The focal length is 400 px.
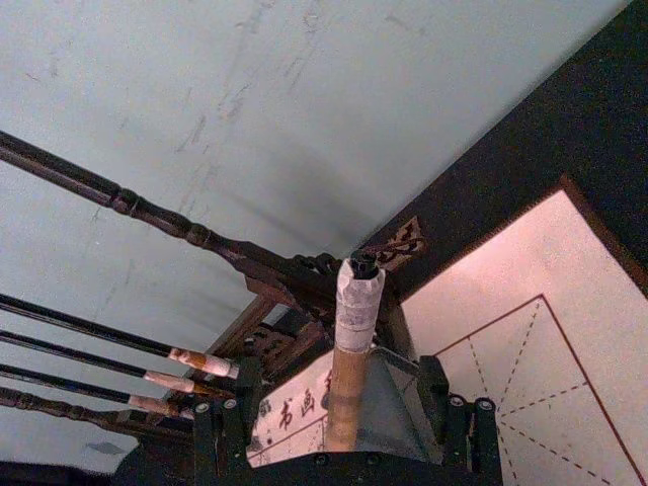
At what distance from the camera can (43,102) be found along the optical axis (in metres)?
0.277

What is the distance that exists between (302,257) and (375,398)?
0.107 metres

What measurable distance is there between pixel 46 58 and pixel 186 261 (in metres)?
0.206

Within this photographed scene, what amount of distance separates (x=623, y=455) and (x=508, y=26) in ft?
0.810

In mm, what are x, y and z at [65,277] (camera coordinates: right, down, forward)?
(-266, 36, 411)

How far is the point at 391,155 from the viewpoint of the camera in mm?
324

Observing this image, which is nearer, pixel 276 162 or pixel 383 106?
pixel 383 106

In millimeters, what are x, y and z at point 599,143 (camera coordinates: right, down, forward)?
(159, -57, 226)

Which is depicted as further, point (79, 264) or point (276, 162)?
point (79, 264)

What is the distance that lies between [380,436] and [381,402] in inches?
0.60

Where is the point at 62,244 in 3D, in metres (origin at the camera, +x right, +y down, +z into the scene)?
(-0.248, 0.001, 0.377)

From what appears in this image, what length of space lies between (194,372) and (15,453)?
72.5cm

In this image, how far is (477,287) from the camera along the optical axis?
251mm

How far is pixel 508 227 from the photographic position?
0.814 feet

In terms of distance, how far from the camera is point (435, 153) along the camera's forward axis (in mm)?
324

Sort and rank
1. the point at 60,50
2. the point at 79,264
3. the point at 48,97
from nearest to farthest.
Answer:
the point at 60,50 < the point at 48,97 < the point at 79,264

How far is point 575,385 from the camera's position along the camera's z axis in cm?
18.3

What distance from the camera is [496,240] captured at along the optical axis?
9.92 inches

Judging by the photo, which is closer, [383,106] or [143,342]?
[143,342]

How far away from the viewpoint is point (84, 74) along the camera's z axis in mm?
265

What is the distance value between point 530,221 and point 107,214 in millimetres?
336

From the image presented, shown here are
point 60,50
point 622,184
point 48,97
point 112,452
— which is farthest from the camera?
point 112,452

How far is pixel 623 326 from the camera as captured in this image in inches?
6.97
